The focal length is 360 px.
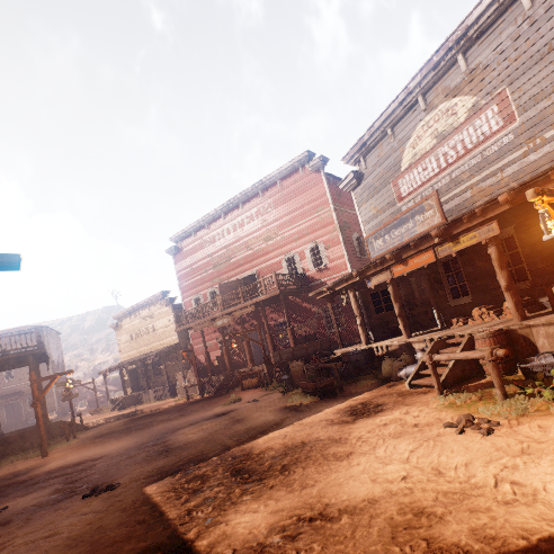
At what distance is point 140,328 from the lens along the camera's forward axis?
116 ft

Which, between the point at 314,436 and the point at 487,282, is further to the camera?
the point at 487,282

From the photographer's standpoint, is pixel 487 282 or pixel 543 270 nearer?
pixel 543 270

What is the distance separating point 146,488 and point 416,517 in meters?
5.41

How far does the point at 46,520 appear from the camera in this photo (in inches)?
261

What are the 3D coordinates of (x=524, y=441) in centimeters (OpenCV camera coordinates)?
(309, 206, 419)

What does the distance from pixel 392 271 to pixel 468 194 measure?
3.20 metres

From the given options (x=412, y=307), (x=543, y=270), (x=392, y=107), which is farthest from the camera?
(x=412, y=307)

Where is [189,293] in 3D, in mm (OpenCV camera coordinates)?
(-7059, 1367, 30516)

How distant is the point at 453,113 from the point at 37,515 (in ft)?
45.8

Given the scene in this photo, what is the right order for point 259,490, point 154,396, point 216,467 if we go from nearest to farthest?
point 259,490
point 216,467
point 154,396

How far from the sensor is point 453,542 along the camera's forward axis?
281cm

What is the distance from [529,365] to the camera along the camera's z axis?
6235 millimetres

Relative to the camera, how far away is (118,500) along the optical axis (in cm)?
660

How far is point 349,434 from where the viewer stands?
21.6 ft

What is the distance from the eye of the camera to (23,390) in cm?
4402

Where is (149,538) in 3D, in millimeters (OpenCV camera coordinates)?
(-1596, 3317, 4640)

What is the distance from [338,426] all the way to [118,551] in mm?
4274

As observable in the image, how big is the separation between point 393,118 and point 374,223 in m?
4.02

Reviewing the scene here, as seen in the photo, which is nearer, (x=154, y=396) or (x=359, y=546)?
(x=359, y=546)

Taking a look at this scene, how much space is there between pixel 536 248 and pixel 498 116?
363 centimetres

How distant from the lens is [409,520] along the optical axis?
130 inches

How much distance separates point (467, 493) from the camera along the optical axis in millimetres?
3442
